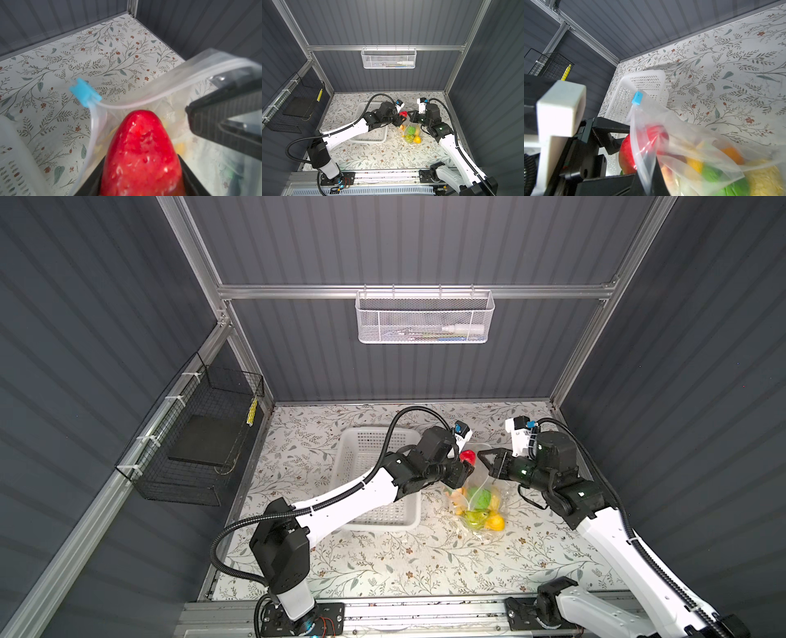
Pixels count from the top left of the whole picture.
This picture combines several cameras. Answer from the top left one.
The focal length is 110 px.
The red strawberry located at [142, 149] lies at roughly 70 mm from the camera.
The spot at pixel [34, 66] lies at roughly 371 mm from the camera.
The spot at pixel [176, 49] lies at roughly 546 mm from the camera.
The spot at pixel [212, 121] lies at roughly 57 mm from the camera.
The spot at pixel [72, 125] lies at roughly 309 mm from the camera.
